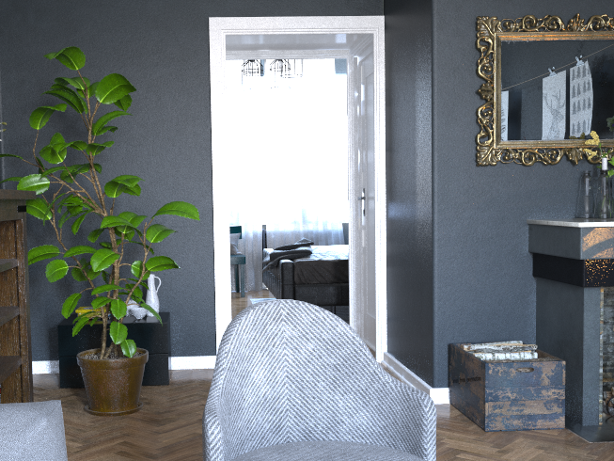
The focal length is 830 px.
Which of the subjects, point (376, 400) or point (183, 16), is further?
point (183, 16)

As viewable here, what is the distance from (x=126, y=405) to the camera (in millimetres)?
4264

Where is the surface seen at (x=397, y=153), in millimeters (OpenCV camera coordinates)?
(553, -471, 5231)

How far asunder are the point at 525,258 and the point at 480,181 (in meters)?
0.48

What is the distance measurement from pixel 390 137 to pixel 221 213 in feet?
3.89

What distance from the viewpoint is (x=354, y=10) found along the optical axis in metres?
5.53

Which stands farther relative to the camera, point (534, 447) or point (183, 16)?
point (183, 16)

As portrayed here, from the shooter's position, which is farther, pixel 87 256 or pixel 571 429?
pixel 87 256

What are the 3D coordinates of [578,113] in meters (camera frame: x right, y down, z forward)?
(1.42, -0.61, 4.54)

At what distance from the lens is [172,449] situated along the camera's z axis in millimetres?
3661

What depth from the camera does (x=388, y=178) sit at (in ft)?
17.9

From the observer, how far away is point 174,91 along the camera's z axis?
17.7ft

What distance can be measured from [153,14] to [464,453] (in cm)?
336

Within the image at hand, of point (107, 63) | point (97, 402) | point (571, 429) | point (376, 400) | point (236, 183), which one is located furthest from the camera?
point (236, 183)

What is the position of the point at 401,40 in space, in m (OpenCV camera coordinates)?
(0.56, -1.13, 5.07)

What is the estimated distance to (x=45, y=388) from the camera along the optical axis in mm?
4882

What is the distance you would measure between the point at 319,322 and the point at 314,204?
766cm

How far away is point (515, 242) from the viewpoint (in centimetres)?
454

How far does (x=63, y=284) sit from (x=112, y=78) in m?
1.73

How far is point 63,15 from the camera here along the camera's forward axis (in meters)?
5.28

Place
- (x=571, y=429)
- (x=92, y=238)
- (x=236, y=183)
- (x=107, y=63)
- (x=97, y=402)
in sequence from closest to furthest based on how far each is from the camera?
(x=571, y=429), (x=97, y=402), (x=92, y=238), (x=107, y=63), (x=236, y=183)

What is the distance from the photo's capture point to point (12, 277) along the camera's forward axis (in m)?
3.95

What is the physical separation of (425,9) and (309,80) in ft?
18.3
